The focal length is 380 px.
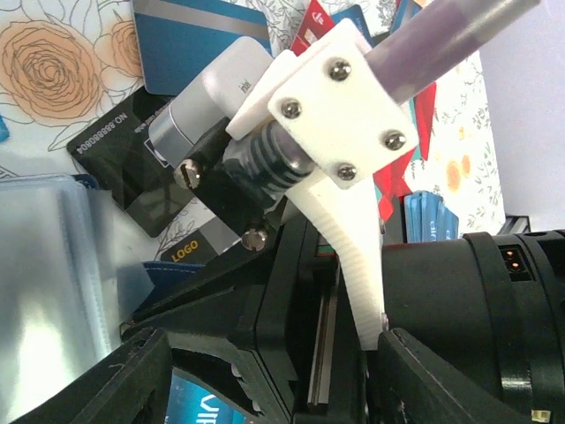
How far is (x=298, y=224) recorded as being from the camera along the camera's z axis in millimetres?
136

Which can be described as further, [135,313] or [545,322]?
[135,313]

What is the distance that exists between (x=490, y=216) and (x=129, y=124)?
18.42 inches

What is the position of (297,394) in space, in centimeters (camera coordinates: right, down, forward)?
(0.4, 4.6, 9.7)

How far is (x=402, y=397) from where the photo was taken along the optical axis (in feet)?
0.253

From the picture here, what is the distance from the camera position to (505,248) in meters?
0.110

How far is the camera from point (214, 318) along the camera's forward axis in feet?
0.388

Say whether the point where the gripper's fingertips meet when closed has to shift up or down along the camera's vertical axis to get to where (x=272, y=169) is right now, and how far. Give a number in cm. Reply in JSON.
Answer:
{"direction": "up", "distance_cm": 4.2}

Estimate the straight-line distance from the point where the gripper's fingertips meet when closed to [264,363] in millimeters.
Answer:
16

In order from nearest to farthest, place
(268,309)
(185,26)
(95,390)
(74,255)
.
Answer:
1. (95,390)
2. (268,309)
3. (74,255)
4. (185,26)

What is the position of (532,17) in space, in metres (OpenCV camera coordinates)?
(0.323, -0.252, 0.502)

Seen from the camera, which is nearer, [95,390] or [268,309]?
[95,390]

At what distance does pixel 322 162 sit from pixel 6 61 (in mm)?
138

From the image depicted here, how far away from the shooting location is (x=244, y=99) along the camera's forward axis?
84 millimetres

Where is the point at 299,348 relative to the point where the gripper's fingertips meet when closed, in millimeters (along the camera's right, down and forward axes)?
(7, 4, 13)

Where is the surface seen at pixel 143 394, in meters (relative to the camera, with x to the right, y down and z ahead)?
(-0.028, 0.037, 0.075)

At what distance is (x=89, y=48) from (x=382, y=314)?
153mm

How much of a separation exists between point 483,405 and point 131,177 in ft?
0.498

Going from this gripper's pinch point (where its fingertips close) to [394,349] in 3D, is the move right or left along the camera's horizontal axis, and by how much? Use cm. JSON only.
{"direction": "right", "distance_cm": 2.5}

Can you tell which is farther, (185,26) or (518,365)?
(185,26)

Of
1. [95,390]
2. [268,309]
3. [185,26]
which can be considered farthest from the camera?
[185,26]

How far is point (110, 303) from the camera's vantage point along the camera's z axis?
154mm

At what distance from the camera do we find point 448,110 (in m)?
0.410

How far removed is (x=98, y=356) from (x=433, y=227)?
1.024 feet

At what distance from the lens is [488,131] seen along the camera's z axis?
49.9 cm

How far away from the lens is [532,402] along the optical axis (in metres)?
0.092

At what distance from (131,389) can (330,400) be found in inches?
1.67
